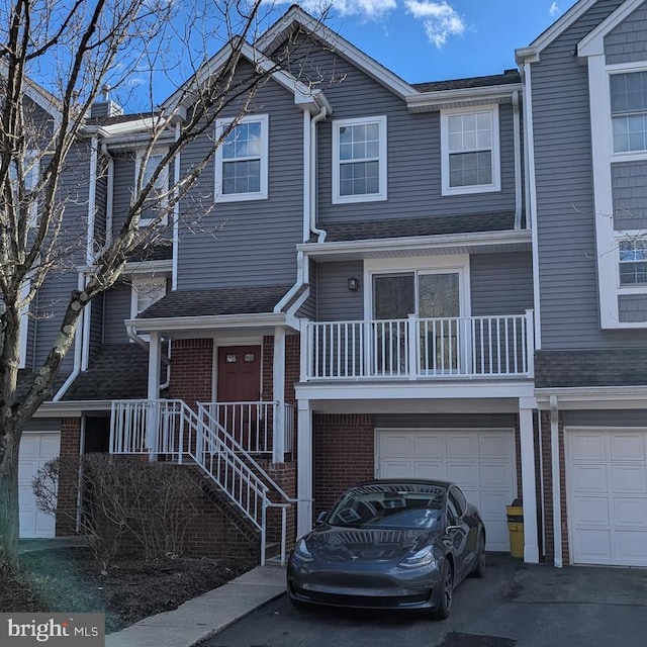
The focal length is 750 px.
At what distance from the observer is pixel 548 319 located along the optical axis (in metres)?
12.1

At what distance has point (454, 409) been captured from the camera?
12969 mm

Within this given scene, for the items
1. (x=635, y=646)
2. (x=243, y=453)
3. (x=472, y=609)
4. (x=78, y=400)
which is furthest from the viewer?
(x=78, y=400)

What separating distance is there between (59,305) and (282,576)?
26.6 ft

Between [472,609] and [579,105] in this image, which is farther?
[579,105]

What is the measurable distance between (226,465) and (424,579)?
456 cm

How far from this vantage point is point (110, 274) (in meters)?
9.30

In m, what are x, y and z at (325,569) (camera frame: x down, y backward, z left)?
(2.61, -7.89, -0.02)

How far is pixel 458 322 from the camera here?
12.4 m

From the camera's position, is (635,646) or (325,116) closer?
(635,646)

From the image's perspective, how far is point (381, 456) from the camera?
13742mm

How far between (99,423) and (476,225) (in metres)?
8.45

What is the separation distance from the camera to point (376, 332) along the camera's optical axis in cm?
1262

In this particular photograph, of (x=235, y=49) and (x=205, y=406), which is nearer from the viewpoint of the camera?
(x=235, y=49)

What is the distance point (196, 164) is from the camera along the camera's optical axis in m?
14.5

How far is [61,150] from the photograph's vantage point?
8.66m

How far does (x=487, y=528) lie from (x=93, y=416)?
25.9 feet

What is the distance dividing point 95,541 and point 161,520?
977 millimetres

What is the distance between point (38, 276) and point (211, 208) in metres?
3.91

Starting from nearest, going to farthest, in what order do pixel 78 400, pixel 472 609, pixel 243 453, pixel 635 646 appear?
pixel 635 646
pixel 472 609
pixel 243 453
pixel 78 400

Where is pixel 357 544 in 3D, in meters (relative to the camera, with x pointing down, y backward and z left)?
(2.46, -8.29, -0.38)

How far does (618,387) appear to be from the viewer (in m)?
10.7

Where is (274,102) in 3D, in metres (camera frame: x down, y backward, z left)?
(-4.27, -14.40, 0.95)
